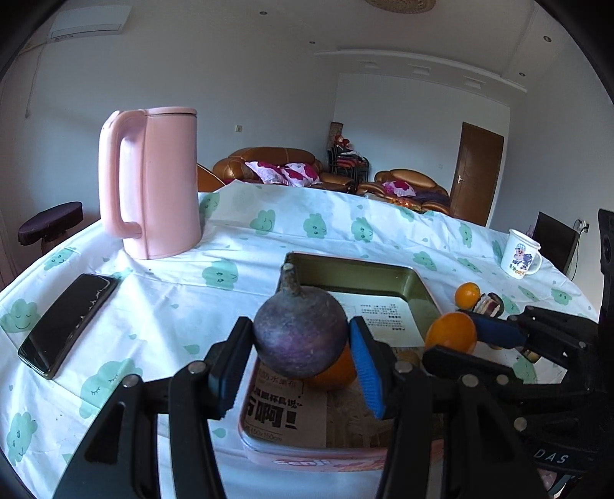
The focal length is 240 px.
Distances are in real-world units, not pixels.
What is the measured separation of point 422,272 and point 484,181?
14.616 feet

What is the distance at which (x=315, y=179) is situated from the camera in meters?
3.126

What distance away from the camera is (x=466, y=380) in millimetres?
61

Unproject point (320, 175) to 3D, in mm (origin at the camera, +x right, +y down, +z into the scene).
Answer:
(323, -1383, 3560)

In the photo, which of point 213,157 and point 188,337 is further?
point 213,157

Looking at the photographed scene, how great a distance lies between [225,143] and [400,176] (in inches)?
113.70

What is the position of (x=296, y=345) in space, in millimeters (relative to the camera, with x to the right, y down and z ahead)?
(-2, 36, 97)

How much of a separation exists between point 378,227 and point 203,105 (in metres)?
2.599

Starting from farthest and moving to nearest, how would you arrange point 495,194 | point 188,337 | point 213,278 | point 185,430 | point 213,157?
1. point 495,194
2. point 213,157
3. point 213,278
4. point 188,337
5. point 185,430

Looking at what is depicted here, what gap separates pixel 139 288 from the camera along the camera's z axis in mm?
222

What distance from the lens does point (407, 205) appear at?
2153mm

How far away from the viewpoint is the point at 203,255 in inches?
12.10

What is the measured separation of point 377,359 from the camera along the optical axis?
81 millimetres

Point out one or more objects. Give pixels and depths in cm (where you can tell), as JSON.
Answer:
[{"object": "pink kettle", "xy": [152, 180], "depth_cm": 25.3}, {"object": "black phone", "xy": [69, 322]}, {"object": "pink tin tray", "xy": [315, 456], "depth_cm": 8.0}, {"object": "white mug", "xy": [519, 257]}, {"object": "dark purple round fruit", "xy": [300, 338], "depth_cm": 9.8}]

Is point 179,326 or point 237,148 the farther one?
point 237,148

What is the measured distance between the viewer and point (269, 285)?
10.64 inches

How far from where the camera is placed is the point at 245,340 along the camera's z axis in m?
0.099

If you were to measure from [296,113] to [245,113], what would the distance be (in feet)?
3.659
